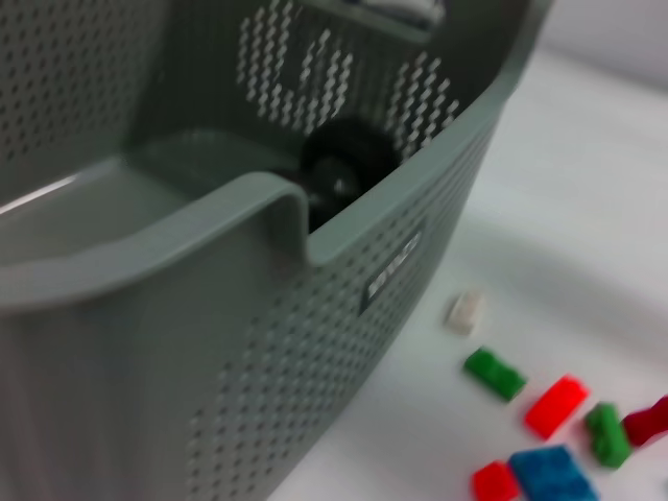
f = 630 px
Out of the bin wall located at 157,312 and the spot at 306,352, which one is the farther away?
(1) the spot at 306,352
(2) the bin wall located at 157,312
Answer: (1)
how far is the spot at 214,177 from the bin wall located at 157,312 in real life
(1) 13.2 inches
(2) 8.5 inches
Answer: (1)
Please determine how far apart the spot at 306,352 and the spot at 576,149 are.
(1) 8.8 inches
(2) 18.4 inches
Answer: (2)
